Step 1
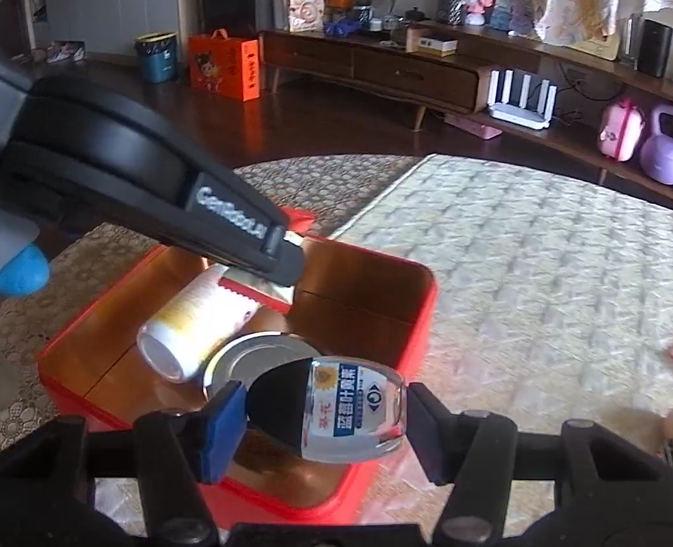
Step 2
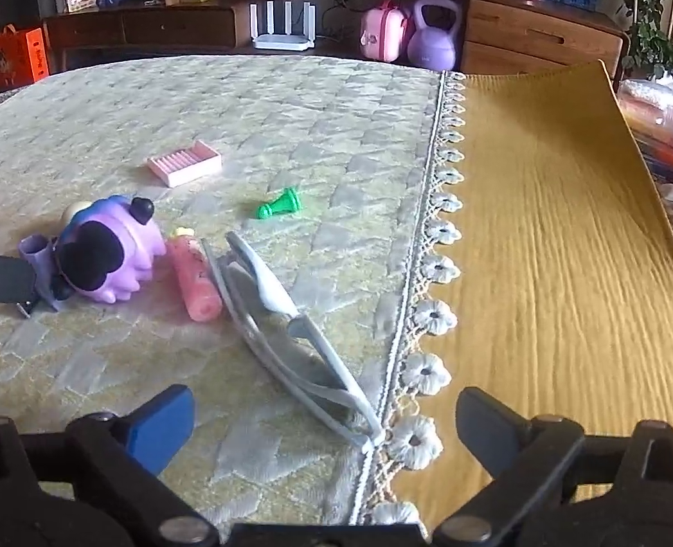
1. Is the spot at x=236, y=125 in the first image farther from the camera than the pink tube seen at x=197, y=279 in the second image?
yep
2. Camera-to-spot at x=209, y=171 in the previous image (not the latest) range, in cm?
10cm
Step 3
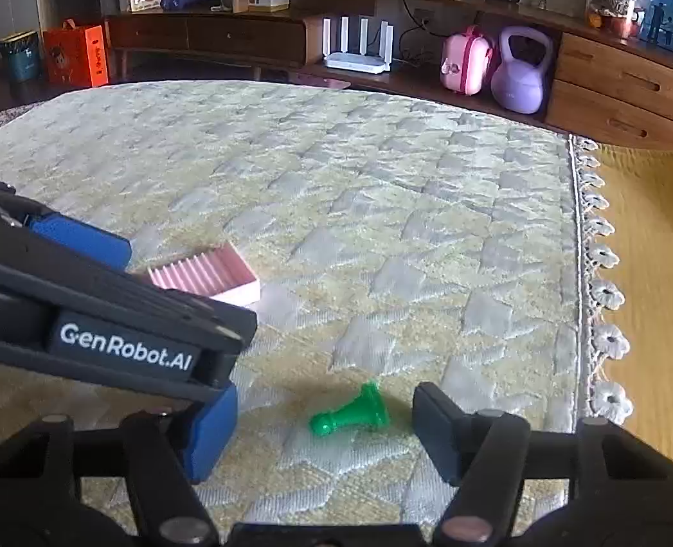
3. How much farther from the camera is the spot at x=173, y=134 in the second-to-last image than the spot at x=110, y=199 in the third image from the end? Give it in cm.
29cm
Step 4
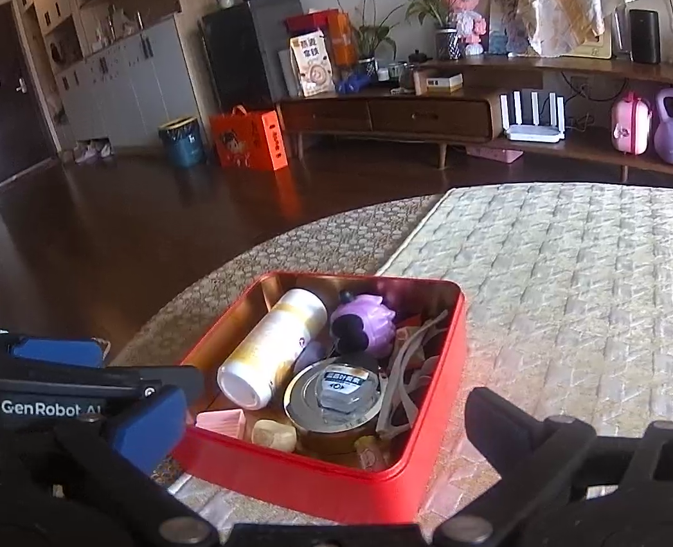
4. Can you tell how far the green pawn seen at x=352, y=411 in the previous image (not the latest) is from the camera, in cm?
16cm
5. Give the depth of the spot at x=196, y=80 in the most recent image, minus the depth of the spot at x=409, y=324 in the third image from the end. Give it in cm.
252cm
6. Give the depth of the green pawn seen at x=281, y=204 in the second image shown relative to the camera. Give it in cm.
28cm
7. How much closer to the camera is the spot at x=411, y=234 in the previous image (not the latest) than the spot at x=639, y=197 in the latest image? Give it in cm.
29cm
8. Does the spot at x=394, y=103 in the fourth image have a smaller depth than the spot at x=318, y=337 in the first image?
nope
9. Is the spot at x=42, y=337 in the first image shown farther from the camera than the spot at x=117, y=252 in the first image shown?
nope
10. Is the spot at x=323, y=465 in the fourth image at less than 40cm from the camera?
yep
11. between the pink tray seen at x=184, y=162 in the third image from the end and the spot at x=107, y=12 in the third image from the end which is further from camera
the spot at x=107, y=12 in the third image from the end
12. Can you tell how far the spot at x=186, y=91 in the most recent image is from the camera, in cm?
282cm
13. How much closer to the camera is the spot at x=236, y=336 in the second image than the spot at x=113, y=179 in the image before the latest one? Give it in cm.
9cm
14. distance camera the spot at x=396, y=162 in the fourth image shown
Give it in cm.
219cm
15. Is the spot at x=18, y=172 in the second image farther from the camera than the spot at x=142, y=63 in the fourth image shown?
nope
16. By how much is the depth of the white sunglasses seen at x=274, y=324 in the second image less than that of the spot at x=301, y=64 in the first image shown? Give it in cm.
190cm
